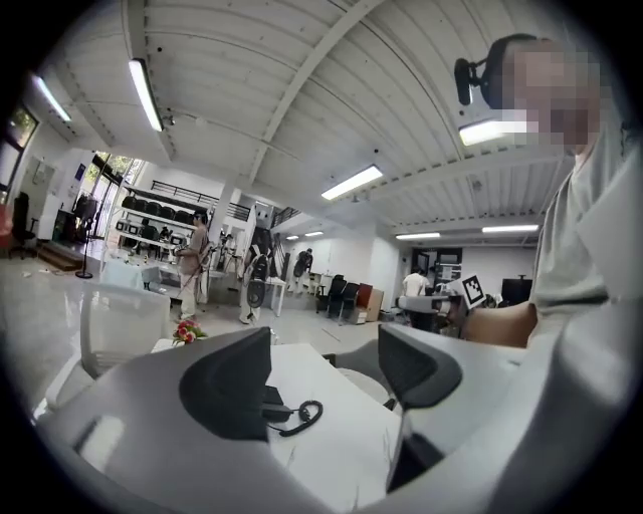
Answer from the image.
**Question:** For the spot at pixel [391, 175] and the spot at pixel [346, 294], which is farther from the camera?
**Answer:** spot at pixel [346, 294]

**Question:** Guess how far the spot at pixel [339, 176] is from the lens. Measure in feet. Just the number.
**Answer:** 8.6

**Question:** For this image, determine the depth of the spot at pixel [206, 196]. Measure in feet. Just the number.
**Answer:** 21.1

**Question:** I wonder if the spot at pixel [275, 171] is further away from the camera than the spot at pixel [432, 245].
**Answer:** no

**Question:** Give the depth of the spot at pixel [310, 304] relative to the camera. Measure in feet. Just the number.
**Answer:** 13.6

